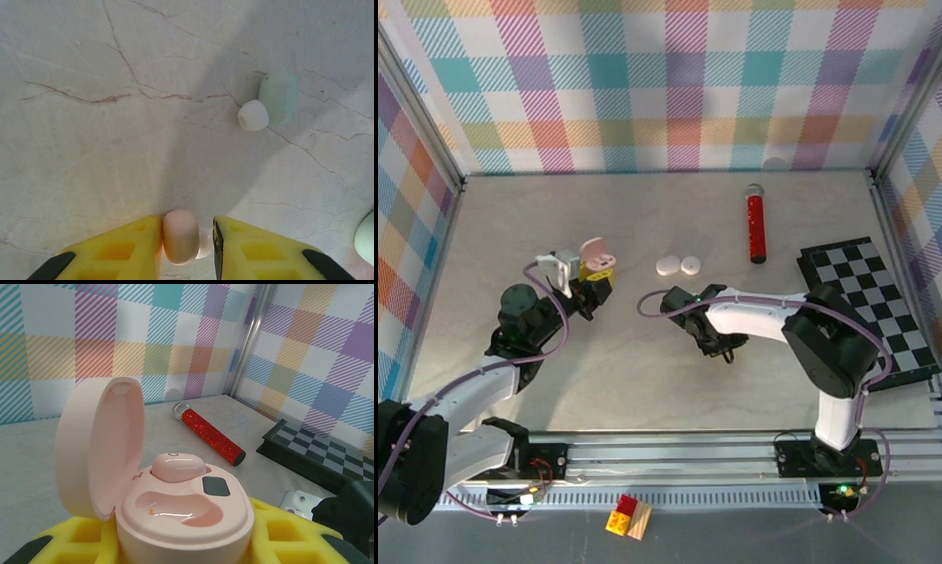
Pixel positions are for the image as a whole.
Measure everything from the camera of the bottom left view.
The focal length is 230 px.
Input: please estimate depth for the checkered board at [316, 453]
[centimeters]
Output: 53.4 centimeters.
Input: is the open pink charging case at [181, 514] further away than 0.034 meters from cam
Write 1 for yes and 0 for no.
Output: 1
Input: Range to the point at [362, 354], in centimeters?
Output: 62.2 centimeters.
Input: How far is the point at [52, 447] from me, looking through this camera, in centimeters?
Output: 41.7 centimeters.
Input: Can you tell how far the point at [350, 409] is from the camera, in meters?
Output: 0.662 meters.
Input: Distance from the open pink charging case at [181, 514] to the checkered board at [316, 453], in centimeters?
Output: 56.5 centimeters.
